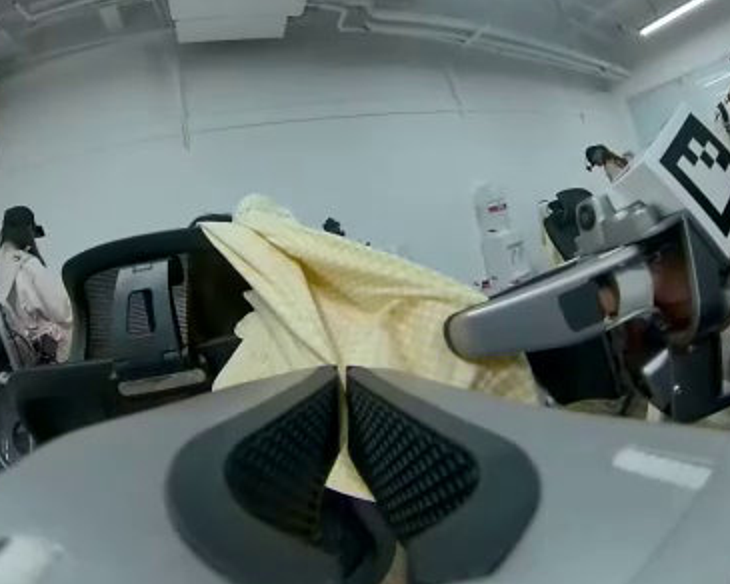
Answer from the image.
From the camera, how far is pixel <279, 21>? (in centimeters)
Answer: 162.8 cm
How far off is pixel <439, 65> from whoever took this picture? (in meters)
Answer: 2.567 m
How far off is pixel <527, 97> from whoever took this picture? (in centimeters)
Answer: 304.3 cm
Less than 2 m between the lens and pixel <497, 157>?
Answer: No
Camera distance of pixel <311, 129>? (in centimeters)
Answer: 218.9 cm
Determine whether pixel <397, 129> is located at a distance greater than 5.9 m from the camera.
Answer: No
